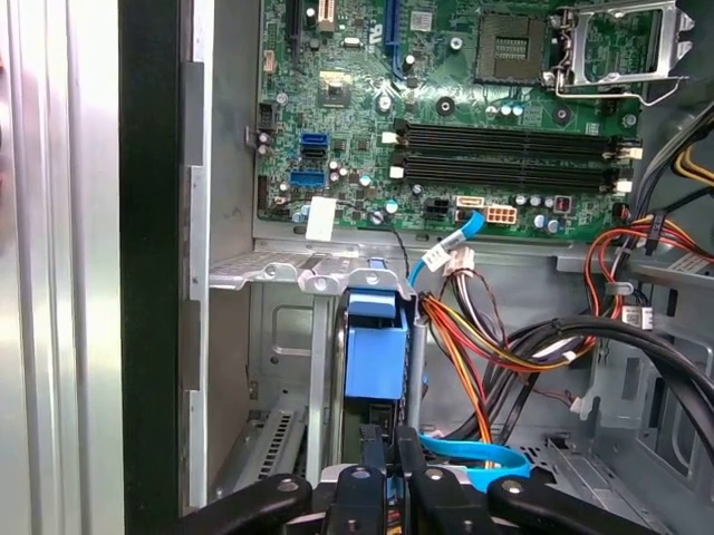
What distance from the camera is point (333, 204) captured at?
0.236m

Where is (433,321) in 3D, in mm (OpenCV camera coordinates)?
(45, 29, 263)

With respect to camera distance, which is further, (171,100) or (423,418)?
(423,418)

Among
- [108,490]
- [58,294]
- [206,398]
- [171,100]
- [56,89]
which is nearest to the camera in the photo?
[171,100]

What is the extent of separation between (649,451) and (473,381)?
112 millimetres

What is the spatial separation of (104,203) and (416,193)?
22.1 cm

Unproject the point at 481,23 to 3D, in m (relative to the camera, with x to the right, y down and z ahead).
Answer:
(0.077, -0.156, 0.273)

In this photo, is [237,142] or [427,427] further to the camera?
[427,427]

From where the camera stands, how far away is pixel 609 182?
0.274m

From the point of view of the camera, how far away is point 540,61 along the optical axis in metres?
0.275

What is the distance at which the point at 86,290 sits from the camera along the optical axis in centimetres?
32.2

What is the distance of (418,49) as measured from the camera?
277mm

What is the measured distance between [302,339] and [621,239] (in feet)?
0.739

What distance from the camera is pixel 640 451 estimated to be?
26.2 centimetres

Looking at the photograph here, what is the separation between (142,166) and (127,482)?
0.107 metres

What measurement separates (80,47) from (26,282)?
0.564 ft

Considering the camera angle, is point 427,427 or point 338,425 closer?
point 338,425

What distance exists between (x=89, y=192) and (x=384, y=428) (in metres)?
0.273

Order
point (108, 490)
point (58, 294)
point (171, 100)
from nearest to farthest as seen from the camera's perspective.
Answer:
1. point (171, 100)
2. point (58, 294)
3. point (108, 490)

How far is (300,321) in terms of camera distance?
0.316 meters

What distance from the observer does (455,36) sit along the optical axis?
0.903ft

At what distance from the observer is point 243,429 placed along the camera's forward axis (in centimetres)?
29.0

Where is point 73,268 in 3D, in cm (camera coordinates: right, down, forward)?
(-20.7, -0.4, 31.9)
